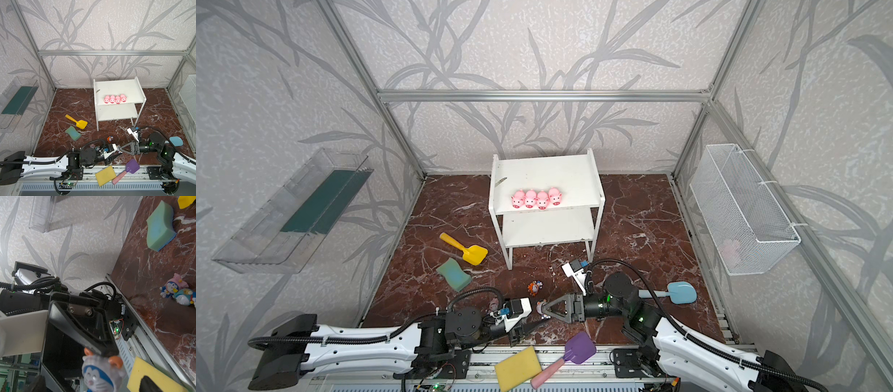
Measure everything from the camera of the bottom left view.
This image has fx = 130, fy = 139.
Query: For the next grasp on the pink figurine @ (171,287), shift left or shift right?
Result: right
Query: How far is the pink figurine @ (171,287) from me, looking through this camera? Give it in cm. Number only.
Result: 25.8
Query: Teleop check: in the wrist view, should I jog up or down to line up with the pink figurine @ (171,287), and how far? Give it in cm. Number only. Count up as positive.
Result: 0.2
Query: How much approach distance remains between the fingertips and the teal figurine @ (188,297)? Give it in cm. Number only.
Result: 14.2
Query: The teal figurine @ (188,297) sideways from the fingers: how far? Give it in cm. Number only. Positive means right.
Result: 16.9
